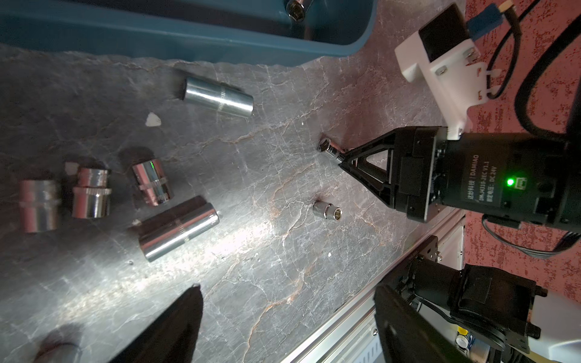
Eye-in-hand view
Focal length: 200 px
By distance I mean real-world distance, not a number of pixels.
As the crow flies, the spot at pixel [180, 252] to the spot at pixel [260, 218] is 6.8 cm.
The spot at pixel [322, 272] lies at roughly 24.3 cm from the camera.
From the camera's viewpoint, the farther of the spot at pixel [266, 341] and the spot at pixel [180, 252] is the spot at pixel [266, 341].
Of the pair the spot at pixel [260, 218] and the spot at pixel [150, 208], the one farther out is the spot at pixel [260, 218].
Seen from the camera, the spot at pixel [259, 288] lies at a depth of 19.3 cm.
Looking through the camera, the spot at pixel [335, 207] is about 20.6 cm away.
